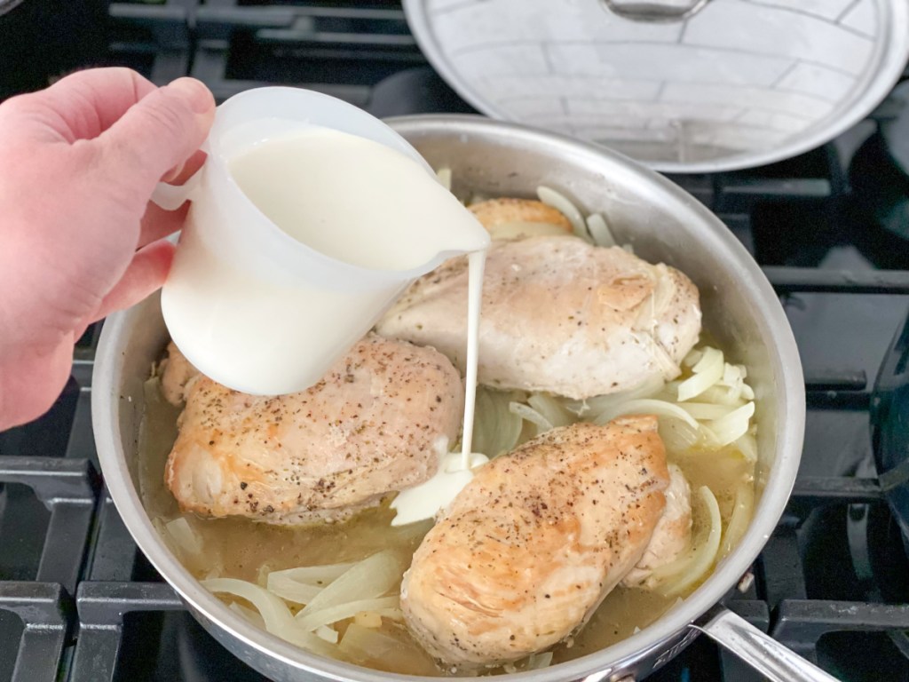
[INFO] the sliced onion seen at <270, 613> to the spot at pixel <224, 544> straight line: 4.2 centimeters
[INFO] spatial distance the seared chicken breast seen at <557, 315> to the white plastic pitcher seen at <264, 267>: 17.1 centimeters
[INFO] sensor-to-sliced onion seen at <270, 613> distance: 53.3 centimeters
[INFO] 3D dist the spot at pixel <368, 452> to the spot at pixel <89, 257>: 15.8 centimeters
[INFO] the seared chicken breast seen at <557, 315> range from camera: 59.1 centimeters
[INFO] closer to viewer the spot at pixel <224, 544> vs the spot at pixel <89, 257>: the spot at pixel <89, 257>
